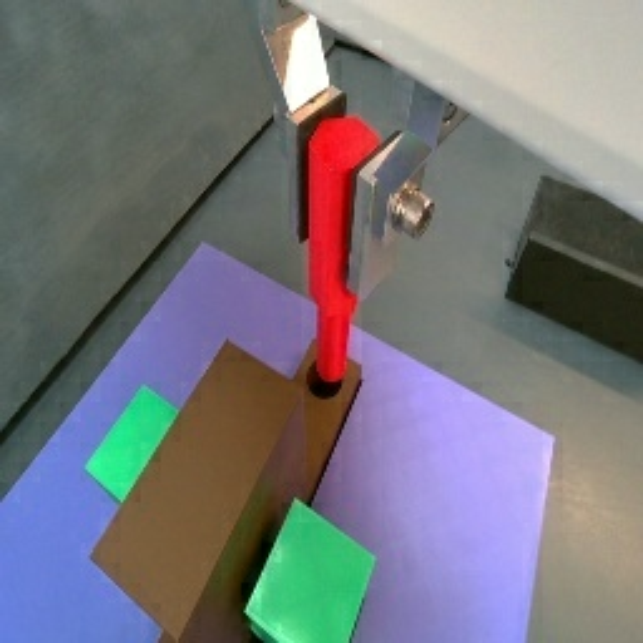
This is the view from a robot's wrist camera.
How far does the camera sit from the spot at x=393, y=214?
about 11.9 cm
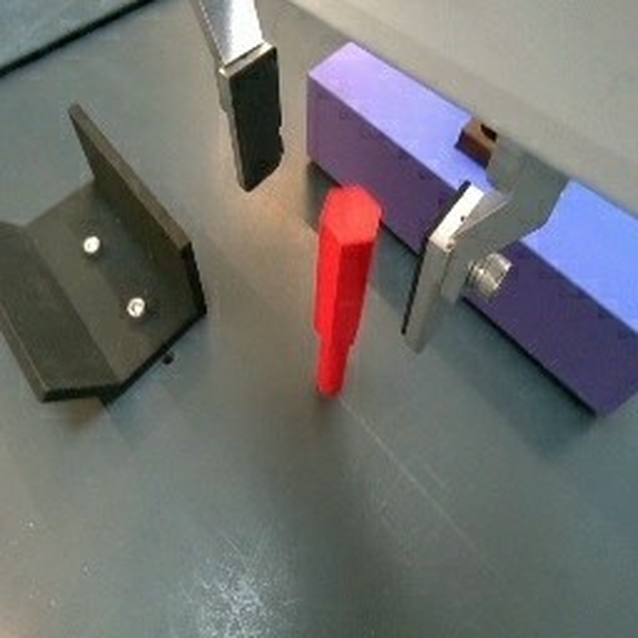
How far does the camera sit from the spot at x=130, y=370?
about 21.1 cm
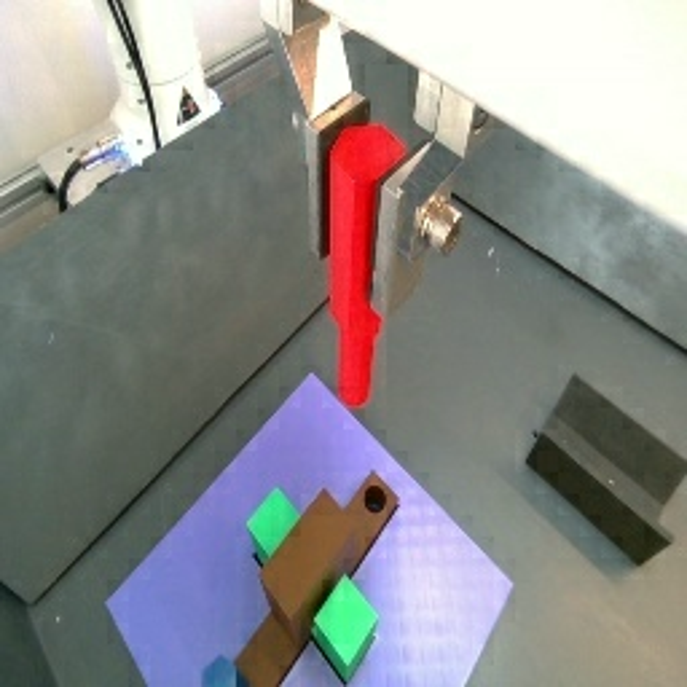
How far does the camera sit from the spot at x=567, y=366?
about 50.0 cm
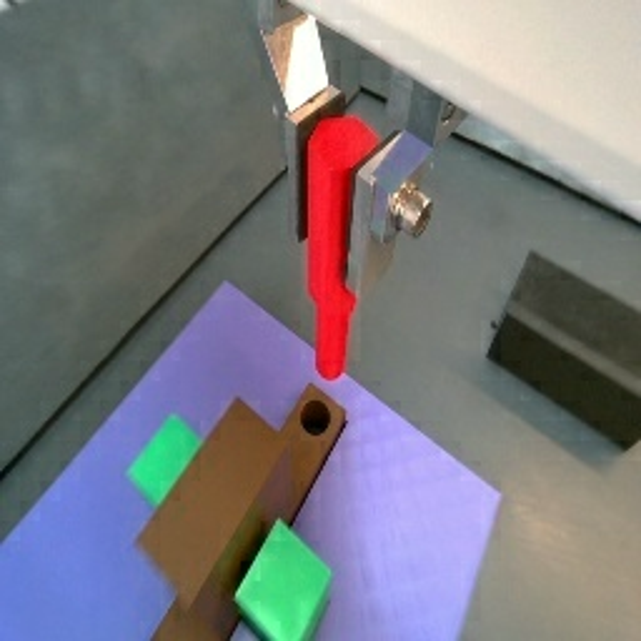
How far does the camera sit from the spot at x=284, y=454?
about 17.1 cm
